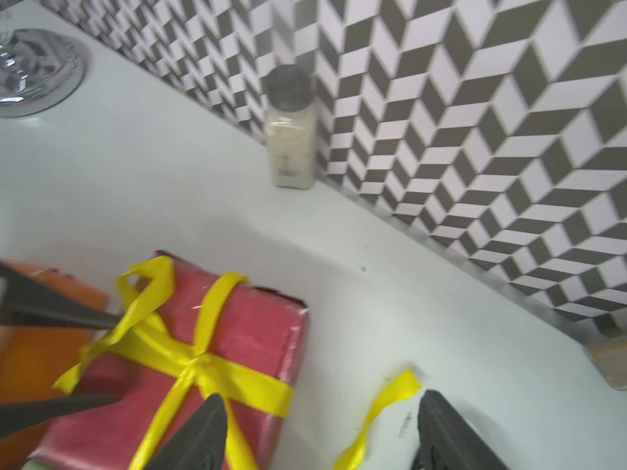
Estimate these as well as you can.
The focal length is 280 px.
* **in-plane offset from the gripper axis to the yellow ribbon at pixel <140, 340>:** 11.6 centimeters to the left, 6.1 centimeters down
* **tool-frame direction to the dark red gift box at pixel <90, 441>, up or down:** down
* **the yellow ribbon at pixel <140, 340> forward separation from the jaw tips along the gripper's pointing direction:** 8.9 centimeters
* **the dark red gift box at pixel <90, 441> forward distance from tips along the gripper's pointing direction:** 4.3 centimeters
